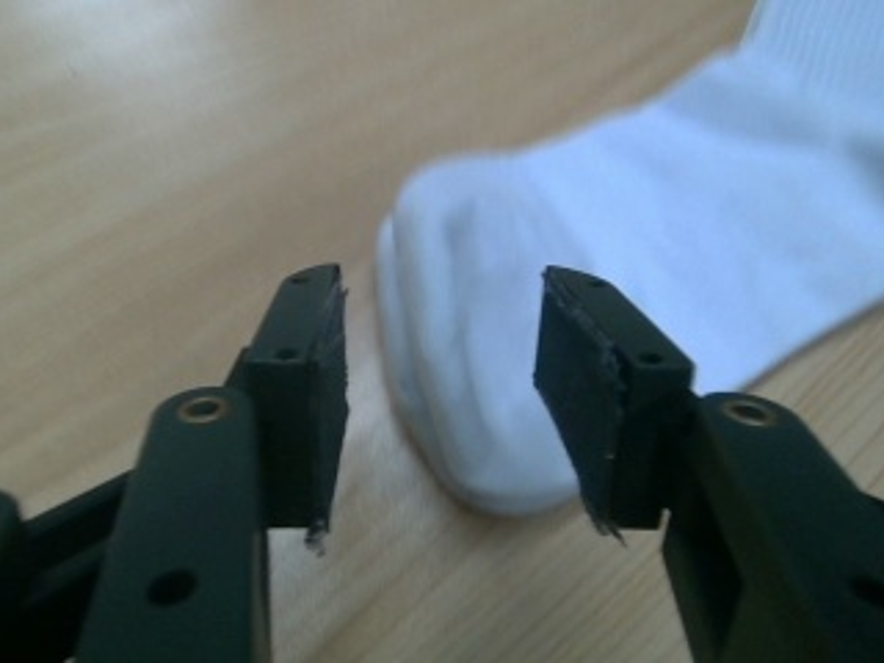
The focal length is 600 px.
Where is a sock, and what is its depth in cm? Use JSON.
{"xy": [772, 200], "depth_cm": 17.5}
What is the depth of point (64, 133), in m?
0.181
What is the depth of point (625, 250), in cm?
16.6
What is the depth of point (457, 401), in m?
0.138
